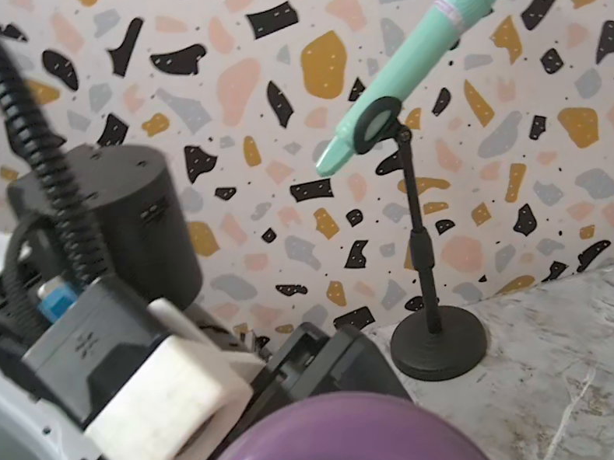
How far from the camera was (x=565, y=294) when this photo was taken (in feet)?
2.03

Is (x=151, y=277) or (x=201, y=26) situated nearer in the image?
(x=151, y=277)

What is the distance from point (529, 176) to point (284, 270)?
0.34 metres

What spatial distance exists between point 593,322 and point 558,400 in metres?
0.12

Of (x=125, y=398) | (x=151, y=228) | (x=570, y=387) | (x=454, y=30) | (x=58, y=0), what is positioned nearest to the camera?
(x=125, y=398)

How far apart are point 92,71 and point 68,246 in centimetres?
49.9

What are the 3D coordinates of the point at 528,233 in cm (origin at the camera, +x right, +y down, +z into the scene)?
(30.4, 0.6, 69.6)

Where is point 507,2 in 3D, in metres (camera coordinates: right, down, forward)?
(0.223, -0.231, 0.589)

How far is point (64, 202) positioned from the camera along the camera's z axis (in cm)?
16.4

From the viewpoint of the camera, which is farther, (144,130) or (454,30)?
(144,130)

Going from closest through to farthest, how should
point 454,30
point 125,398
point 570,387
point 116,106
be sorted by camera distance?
point 125,398 → point 454,30 → point 570,387 → point 116,106

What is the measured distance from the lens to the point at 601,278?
0.62m

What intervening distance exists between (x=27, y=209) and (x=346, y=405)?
168 millimetres

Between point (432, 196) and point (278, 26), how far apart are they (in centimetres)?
26.4

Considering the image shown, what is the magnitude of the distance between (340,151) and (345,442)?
0.42m

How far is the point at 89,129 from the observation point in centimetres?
63.7

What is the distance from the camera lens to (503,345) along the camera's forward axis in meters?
0.58

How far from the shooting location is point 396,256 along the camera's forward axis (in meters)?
0.71

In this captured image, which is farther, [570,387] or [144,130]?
[144,130]

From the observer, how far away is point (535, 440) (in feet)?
1.52

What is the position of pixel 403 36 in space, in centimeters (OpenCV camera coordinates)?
(11.0, -19.9, 60.4)

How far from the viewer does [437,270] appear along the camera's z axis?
2.358 ft

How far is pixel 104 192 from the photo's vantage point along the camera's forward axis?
20.1 centimetres
